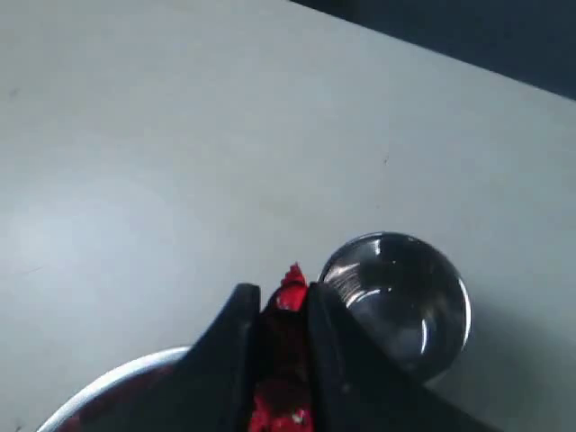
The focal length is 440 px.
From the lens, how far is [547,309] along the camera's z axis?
0.25 meters

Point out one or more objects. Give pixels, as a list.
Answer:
- red candy [288, 297]

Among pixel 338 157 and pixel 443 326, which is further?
pixel 338 157

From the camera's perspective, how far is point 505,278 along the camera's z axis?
26.2 cm

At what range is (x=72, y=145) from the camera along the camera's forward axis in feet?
1.19

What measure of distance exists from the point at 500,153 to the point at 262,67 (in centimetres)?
19.2

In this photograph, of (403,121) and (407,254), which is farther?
(403,121)

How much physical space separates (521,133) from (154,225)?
10.26 inches

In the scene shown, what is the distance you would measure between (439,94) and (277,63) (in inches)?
5.12

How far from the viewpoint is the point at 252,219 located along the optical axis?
1.004 ft

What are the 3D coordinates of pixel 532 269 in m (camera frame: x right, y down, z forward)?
(0.143, 0.042, 0.262)

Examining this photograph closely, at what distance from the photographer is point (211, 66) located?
37.6 cm

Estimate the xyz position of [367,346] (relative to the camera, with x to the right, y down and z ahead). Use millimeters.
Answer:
(15, 28, 85)

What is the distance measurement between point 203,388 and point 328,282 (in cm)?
14.3

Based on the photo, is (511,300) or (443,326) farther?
(511,300)

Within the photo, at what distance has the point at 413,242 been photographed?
20.5 centimetres

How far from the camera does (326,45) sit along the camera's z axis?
0.36m

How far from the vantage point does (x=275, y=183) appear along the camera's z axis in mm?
316
